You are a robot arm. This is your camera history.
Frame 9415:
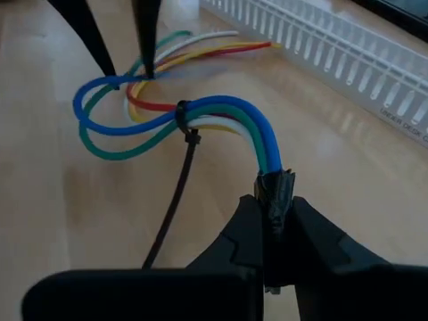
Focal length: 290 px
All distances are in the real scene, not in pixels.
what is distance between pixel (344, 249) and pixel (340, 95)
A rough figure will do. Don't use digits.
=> twenty-nine centimetres
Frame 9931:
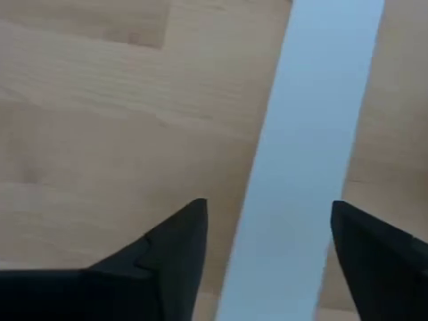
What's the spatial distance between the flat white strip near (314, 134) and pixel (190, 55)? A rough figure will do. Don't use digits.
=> nine centimetres
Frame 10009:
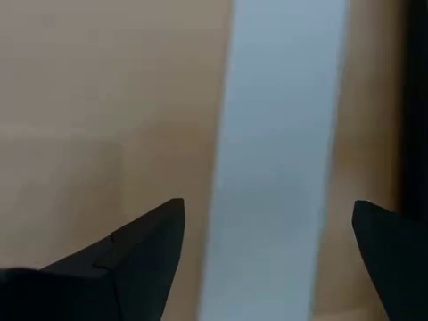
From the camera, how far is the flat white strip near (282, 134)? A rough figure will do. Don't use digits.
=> twelve centimetres
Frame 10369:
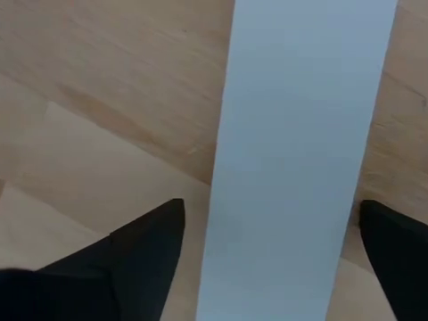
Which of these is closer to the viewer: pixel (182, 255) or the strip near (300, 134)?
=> the strip near (300, 134)
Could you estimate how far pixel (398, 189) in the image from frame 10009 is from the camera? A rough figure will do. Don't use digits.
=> fourteen centimetres
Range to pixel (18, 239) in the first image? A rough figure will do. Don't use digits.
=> eighteen centimetres
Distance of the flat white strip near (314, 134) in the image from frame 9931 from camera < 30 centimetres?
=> yes
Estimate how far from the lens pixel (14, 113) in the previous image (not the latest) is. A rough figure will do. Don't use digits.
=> twelve centimetres
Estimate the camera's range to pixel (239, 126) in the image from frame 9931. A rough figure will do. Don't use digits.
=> seventeen centimetres
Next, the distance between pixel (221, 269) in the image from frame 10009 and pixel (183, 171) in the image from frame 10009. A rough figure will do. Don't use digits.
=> four centimetres
